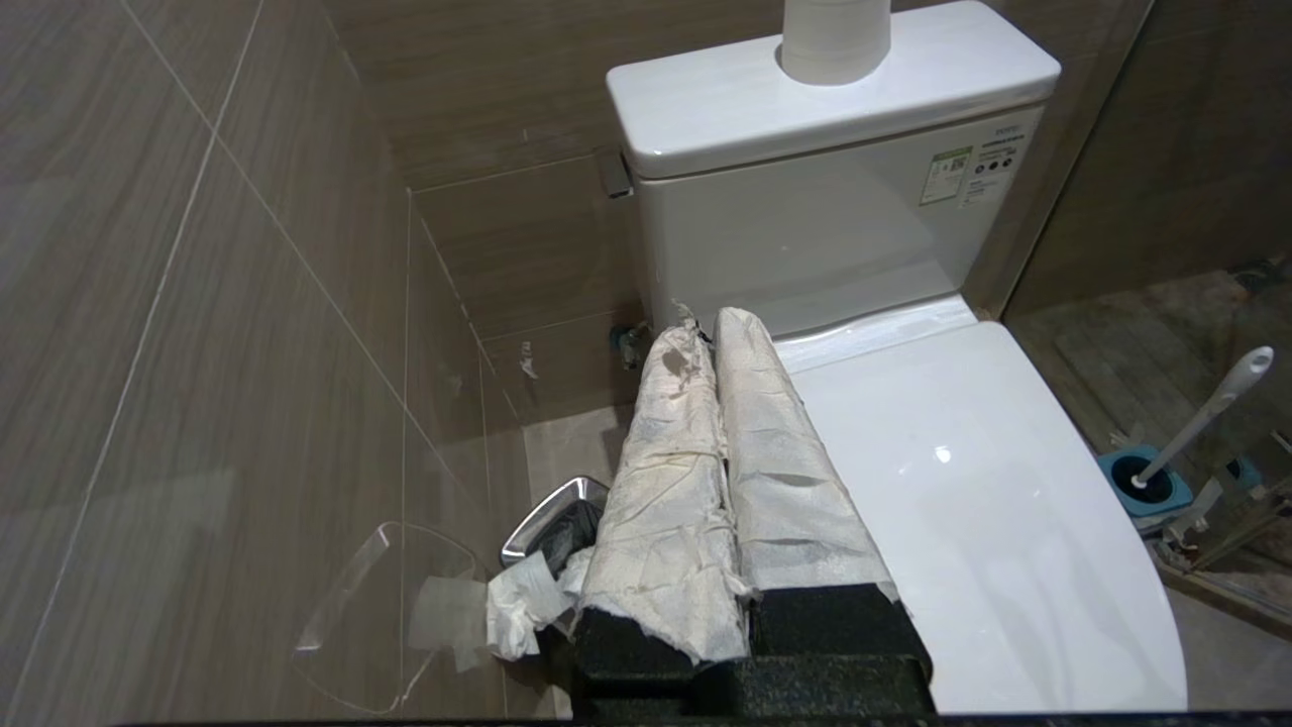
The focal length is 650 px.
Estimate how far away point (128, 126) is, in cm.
30.3
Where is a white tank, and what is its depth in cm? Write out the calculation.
Location: (823, 190)
Opposite edges: (641, 211), (1031, 138)
Span in pixels = sqrt((1031 - 641)^2 + (211 - 138)^2) = 397 px
Real span: about 40.3 cm
Distance = focal length * real span / span in pixels = 650 * 40.3 / 397 = 66.0 cm
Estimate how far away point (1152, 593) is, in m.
0.59
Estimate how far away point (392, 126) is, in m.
0.76
